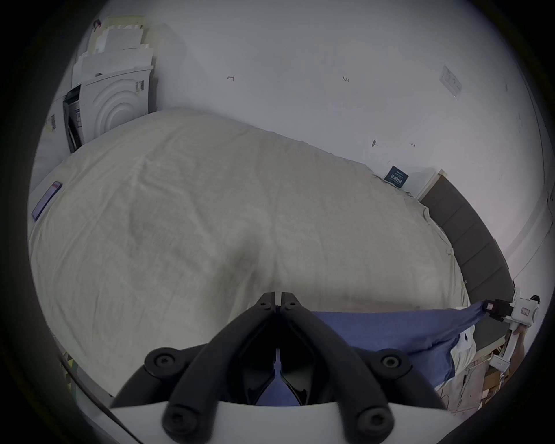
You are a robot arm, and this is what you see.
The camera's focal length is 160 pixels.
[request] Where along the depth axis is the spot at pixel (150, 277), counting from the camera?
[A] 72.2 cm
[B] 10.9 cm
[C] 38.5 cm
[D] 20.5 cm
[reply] [D] 20.5 cm
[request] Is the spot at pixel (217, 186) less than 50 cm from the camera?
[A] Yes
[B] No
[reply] [A] Yes
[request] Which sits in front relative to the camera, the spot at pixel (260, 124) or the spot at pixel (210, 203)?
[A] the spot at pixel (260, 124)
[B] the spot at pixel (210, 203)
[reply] [B] the spot at pixel (210, 203)
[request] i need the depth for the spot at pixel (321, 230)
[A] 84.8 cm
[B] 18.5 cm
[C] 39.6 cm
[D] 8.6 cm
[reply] [C] 39.6 cm
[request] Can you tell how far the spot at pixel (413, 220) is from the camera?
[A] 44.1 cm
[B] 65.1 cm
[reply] [B] 65.1 cm
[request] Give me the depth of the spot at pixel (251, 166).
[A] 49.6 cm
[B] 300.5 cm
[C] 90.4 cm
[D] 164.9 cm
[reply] [A] 49.6 cm
